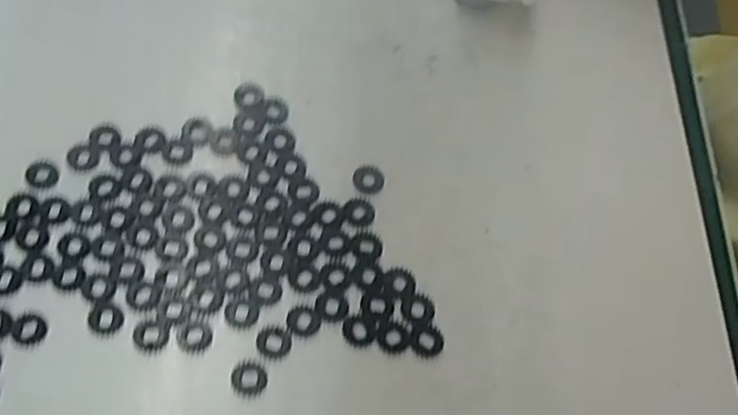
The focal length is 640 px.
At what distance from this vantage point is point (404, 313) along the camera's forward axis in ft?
0.666

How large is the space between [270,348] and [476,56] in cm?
13.5

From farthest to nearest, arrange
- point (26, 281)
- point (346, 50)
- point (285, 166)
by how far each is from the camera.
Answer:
point (346, 50) → point (285, 166) → point (26, 281)

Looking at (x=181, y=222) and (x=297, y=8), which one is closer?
(x=181, y=222)

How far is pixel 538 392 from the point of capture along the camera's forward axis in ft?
0.646

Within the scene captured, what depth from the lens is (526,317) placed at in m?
0.207

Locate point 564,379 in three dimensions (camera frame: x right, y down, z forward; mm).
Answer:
(58, 52, 199)

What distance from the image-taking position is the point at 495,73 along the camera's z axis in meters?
0.248

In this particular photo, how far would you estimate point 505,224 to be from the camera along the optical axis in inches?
8.69

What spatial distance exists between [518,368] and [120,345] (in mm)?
121

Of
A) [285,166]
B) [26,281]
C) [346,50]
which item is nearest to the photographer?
[26,281]

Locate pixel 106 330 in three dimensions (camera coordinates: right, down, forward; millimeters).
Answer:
(-79, 37, 184)

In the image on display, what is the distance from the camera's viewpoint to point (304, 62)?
0.240 metres

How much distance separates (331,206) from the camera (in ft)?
0.707

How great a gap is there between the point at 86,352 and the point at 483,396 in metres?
0.119

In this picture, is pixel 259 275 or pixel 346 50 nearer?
pixel 259 275

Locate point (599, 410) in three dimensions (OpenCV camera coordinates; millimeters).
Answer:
(68, 60, 196)

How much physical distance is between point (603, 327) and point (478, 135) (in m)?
0.077

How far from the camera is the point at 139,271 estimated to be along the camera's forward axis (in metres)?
0.194

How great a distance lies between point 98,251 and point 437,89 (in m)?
0.133

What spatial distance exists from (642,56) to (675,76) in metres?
0.015

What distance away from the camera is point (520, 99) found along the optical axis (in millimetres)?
244

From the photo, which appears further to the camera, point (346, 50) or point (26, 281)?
point (346, 50)
